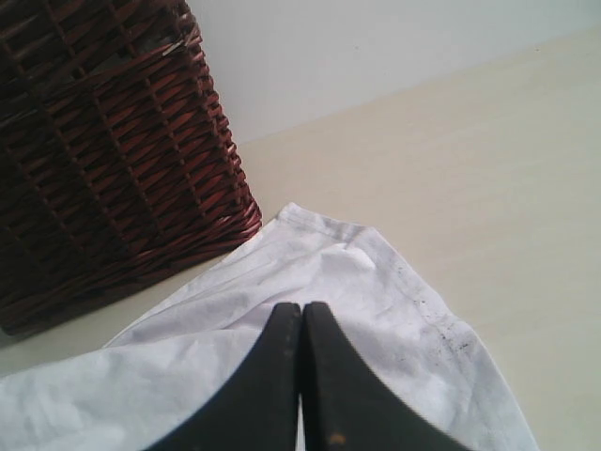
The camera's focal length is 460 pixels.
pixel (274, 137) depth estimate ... 65 centimetres.
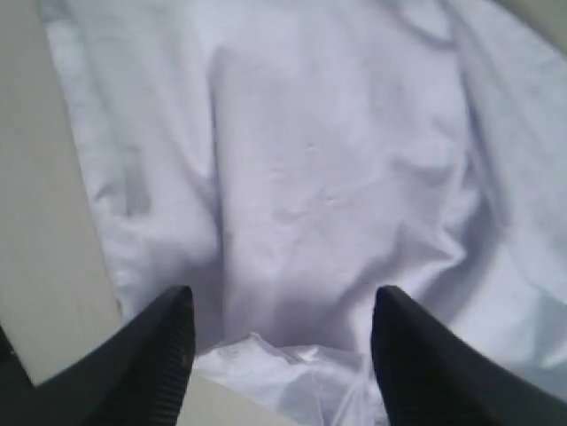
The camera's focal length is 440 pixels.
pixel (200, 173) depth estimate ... 26 centimetres.
